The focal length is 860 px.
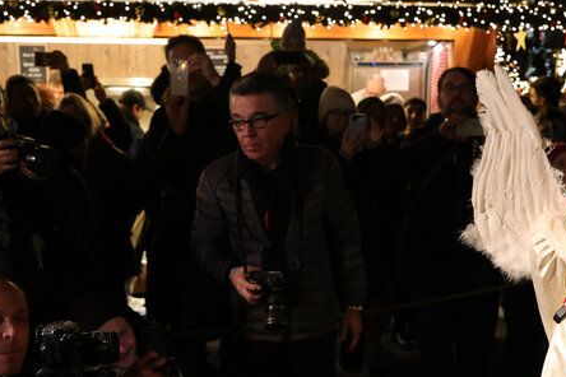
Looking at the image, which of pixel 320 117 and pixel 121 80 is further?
pixel 121 80

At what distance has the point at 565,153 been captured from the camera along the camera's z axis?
14.6ft

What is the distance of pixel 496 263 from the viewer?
3.15 metres

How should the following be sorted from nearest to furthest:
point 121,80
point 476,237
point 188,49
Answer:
1. point 476,237
2. point 188,49
3. point 121,80

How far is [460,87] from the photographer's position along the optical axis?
4887 mm

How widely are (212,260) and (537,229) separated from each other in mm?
1359

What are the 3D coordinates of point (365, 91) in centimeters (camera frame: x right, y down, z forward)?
(100, -116, 1055)

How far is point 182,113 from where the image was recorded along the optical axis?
4902 mm

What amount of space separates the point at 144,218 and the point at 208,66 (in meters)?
1.29

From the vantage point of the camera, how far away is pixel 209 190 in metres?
3.70

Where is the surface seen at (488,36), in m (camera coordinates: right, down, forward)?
(2.53, -1.86, 10.75)

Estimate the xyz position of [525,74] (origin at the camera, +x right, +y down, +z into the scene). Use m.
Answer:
(3.10, -1.44, 11.13)

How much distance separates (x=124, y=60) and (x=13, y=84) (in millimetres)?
6032

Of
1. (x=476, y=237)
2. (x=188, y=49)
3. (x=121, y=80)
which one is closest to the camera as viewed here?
(x=476, y=237)

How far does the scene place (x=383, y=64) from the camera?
444 inches

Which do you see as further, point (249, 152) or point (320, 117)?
point (320, 117)

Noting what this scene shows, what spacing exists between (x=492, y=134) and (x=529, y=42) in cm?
819

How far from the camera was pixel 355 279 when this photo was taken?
3748 millimetres

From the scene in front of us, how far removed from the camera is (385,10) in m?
9.72

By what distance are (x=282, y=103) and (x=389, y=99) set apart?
16.6 ft

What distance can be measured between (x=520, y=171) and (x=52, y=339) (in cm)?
168

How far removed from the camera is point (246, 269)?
349 centimetres
